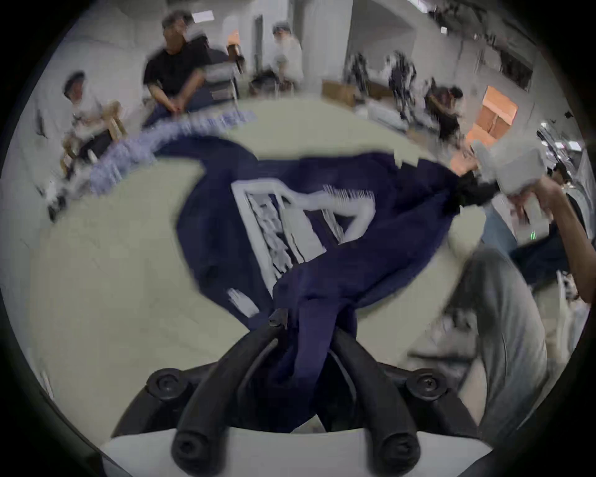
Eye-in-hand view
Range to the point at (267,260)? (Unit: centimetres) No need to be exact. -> 22 centimetres
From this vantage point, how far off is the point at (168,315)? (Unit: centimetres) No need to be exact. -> 18 centimetres
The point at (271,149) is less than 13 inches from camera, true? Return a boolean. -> False
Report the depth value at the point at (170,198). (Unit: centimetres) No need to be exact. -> 31 centimetres
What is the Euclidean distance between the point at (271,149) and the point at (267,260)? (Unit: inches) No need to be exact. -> 13 inches
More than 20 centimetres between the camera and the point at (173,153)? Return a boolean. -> True
